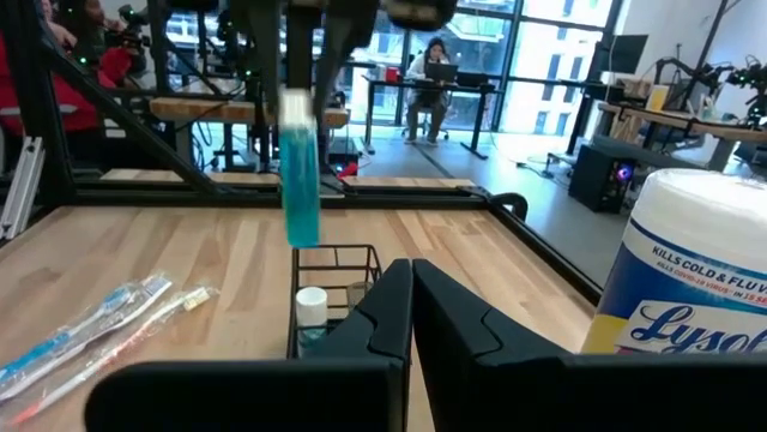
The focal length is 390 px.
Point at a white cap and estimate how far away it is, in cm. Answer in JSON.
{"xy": [313, 295], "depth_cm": 28.0}
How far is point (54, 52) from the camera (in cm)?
52.8
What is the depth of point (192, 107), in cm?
149.9
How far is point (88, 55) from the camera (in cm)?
149.4
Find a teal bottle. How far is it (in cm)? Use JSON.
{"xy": [300, 169], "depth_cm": 22.6}
